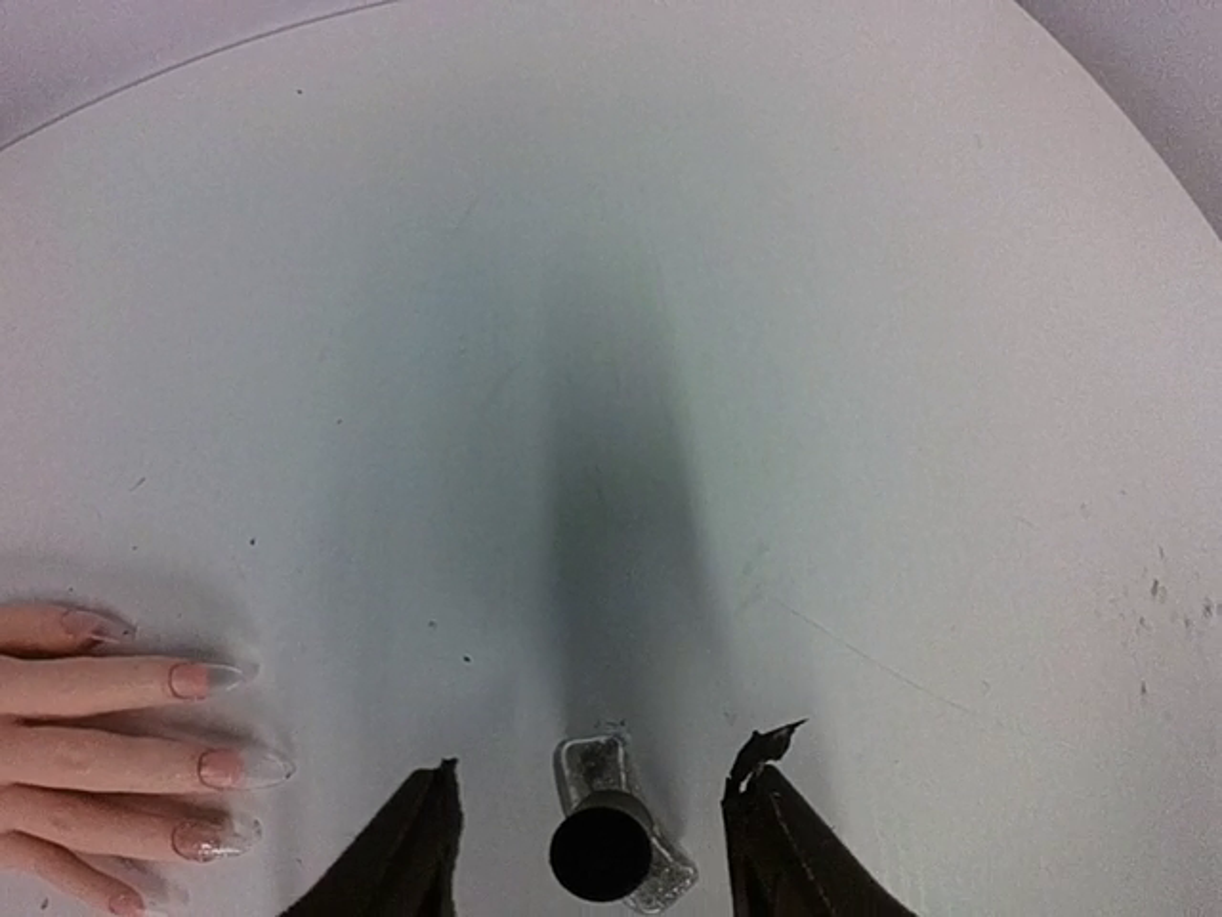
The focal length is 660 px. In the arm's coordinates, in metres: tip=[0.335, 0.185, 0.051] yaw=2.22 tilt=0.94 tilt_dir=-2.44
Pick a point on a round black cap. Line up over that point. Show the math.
Round black cap: pixel (611, 851)
Going straight down, the gripper lands at: (623, 782)
Offset right in the image ≈ 0.002 m
Offset up in the image ≈ -0.008 m
Image right, in the arm's axes = (cos(yaw), sin(yaw)) = (cos(2.22), sin(2.22)) = (-0.605, 0.797)
Image up, in the arm's axes = (-sin(yaw), cos(yaw)) = (-0.797, -0.605)
Move = offset right × image right + offset up × image up = 0.002 × (-0.605, 0.797) + (-0.008) × (-0.797, -0.605) = (0.005, 0.006) m
Target = tip + move = (0.335, 0.185) + (0.005, 0.006) = (0.340, 0.191) m
Length of the move = √(0.005² + 0.006²) = 0.008 m
Lined up before the move (within 0.02 m)? 0.008 < 0.02, so yes
